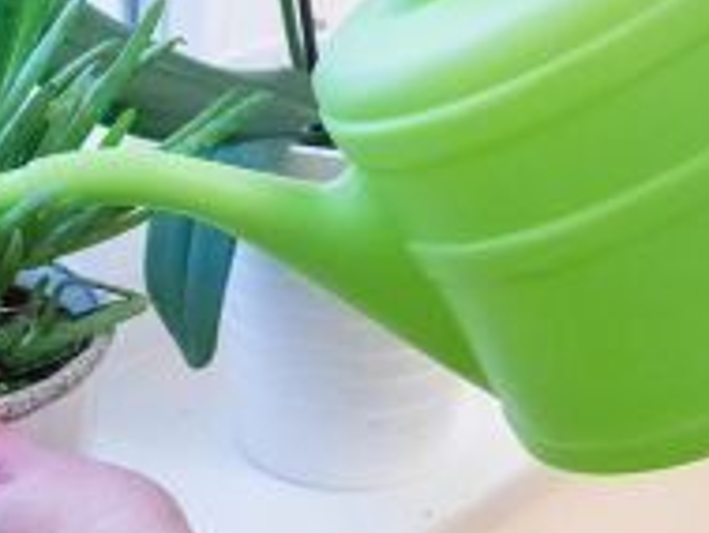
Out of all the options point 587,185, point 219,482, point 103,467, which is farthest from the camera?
point 219,482

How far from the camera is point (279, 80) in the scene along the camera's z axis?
0.63 metres

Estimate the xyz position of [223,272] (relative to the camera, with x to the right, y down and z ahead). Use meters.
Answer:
(-0.04, 0.00, 0.60)

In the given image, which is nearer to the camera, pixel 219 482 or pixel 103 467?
pixel 103 467

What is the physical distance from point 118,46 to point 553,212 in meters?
0.19

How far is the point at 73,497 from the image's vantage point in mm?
460

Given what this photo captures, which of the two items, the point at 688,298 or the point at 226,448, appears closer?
the point at 688,298

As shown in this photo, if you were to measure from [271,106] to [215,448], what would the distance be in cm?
18

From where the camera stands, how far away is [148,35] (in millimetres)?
535

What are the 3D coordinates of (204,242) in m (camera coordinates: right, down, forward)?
(-0.05, -0.01, 0.60)

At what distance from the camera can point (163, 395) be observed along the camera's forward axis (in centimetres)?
77

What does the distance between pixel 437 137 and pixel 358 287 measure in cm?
8

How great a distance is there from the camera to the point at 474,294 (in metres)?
0.44

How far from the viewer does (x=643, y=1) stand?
1.29 feet

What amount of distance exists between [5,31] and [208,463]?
25 centimetres

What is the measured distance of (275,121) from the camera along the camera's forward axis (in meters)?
0.61

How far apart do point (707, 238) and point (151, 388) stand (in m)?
0.40

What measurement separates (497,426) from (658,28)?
0.39 metres

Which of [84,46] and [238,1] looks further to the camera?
[238,1]

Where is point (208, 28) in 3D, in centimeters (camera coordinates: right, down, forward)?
(-6, -9, 75)

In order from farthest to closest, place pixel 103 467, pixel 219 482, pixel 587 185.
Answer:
pixel 219 482 > pixel 103 467 > pixel 587 185

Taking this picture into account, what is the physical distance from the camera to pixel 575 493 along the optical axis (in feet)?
2.80

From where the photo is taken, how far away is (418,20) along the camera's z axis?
417 millimetres
